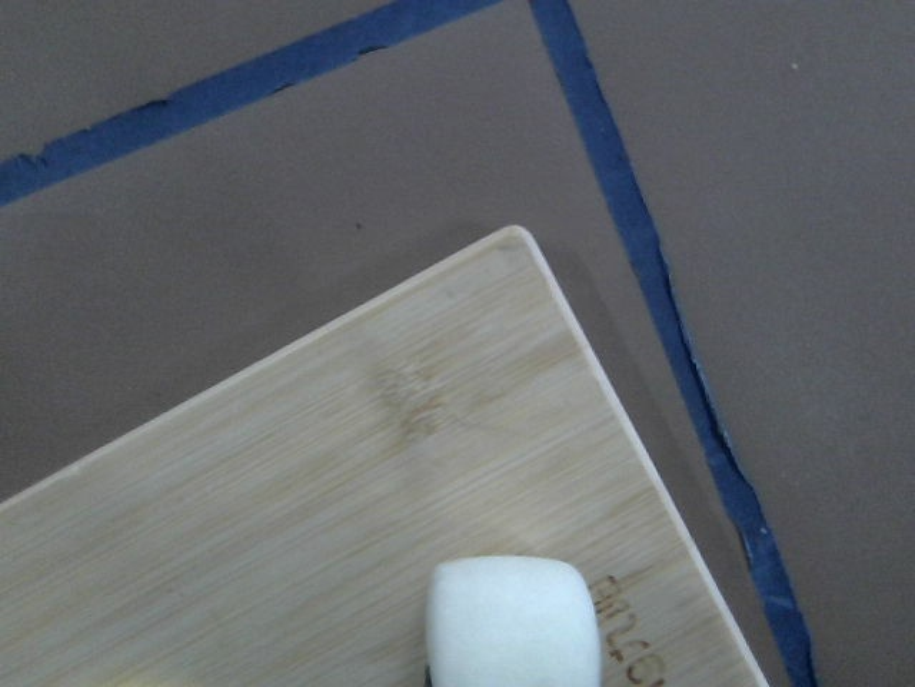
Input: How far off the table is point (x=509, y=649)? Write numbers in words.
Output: Four centimetres.
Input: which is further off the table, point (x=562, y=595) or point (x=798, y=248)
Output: Point (x=562, y=595).
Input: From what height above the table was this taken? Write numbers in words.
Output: Seventeen centimetres.
